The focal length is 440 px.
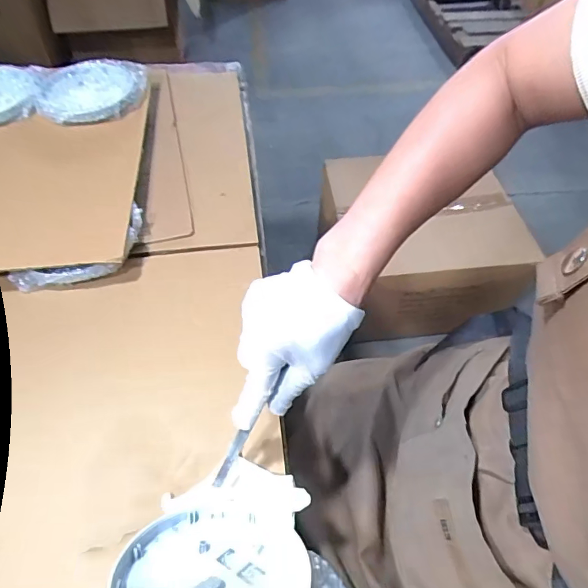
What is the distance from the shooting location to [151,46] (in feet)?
7.76

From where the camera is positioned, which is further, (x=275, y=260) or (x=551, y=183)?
(x=551, y=183)

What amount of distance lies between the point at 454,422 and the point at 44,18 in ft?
8.88

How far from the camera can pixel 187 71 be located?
2.794 ft

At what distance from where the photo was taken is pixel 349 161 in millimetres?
1274

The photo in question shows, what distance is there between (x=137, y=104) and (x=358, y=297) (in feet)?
1.78

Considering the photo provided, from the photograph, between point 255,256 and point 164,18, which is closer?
point 255,256

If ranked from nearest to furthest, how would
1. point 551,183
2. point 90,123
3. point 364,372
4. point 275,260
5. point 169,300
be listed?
1. point 169,300
2. point 364,372
3. point 90,123
4. point 275,260
5. point 551,183

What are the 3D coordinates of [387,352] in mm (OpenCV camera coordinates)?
(285, 179, 1359)

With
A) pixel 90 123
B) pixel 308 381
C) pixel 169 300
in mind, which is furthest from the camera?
pixel 90 123

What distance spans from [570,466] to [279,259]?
4.442 feet

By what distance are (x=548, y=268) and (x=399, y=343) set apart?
1.16 metres

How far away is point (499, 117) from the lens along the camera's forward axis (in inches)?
13.09

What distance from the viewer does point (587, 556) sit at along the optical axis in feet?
0.69

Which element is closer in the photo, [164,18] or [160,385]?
[160,385]

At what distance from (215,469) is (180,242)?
28.8 centimetres

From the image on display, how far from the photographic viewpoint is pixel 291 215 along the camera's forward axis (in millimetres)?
1759

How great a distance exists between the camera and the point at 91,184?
0.67 m

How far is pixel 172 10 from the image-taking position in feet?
7.17

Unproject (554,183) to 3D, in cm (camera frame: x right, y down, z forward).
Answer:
(104.1, -44.3, 176.9)

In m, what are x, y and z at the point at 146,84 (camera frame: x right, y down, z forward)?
(-0.240, -0.340, 0.719)

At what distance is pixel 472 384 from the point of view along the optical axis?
36.3 centimetres

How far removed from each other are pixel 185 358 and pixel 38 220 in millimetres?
377
